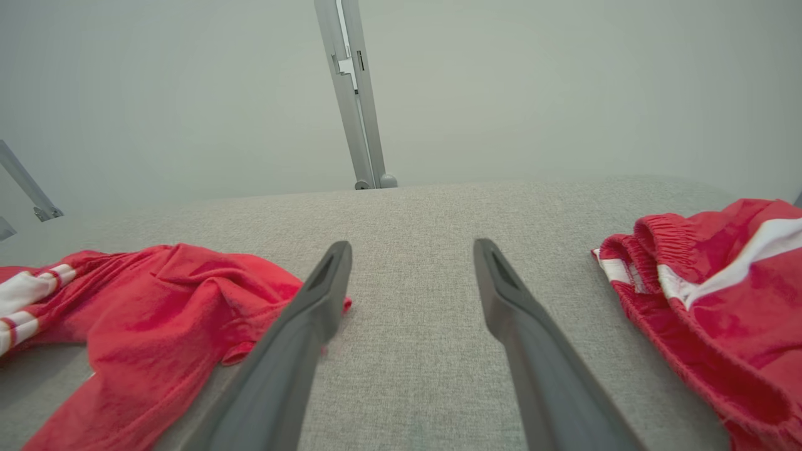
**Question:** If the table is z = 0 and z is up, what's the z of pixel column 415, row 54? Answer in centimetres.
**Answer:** 12.2

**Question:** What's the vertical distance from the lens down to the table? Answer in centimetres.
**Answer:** 17.5

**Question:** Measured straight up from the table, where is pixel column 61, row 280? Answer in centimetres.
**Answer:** 5.3

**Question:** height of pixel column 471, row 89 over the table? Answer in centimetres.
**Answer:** 5.1

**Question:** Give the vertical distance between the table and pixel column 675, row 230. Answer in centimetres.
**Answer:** 5.3

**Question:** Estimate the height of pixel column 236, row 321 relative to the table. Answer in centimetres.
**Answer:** 3.2

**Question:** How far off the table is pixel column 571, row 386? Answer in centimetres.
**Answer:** 11.3

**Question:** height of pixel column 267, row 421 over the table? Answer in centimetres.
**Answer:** 11.8

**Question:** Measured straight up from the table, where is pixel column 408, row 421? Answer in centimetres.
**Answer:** 0.0

